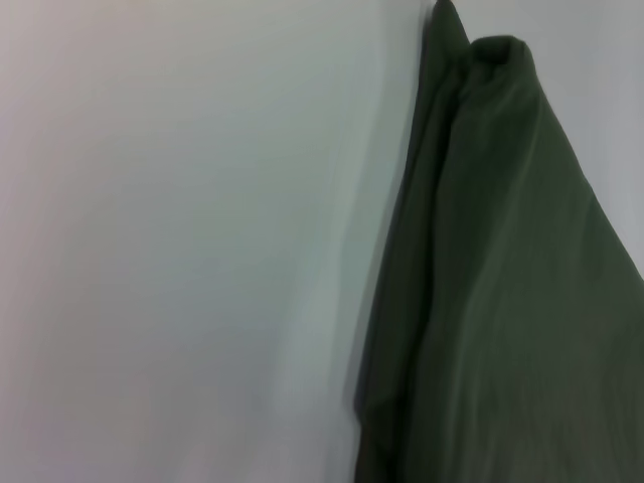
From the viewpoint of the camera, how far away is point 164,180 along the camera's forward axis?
0.147 m

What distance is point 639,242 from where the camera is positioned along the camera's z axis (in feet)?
1.784

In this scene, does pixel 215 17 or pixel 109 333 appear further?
pixel 215 17

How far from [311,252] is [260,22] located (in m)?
0.070

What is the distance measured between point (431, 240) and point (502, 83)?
2.87 inches

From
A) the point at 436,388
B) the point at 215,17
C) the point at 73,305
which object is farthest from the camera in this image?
the point at 436,388

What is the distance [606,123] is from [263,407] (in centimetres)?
44.6

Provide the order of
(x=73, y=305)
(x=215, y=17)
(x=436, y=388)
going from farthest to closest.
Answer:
1. (x=436, y=388)
2. (x=215, y=17)
3. (x=73, y=305)

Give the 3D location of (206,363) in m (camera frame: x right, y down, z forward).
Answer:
(-0.027, 0.029, 0.150)

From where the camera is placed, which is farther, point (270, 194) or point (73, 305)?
point (270, 194)

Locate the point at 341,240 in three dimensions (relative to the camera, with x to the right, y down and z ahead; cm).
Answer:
(0.9, -0.1, 20.0)

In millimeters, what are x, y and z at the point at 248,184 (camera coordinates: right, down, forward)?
(-19, -17, 169)

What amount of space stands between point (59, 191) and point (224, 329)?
53 mm

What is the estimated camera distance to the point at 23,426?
0.115 metres

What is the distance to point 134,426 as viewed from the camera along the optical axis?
0.133 metres

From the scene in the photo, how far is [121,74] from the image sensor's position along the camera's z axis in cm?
14.1

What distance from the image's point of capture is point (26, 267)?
0.119m

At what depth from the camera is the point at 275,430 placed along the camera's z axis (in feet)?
0.544

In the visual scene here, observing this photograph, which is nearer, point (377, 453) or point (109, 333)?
point (109, 333)

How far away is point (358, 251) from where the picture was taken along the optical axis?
0.207 meters

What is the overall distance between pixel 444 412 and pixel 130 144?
0.146m

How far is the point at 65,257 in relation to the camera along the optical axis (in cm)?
12.5
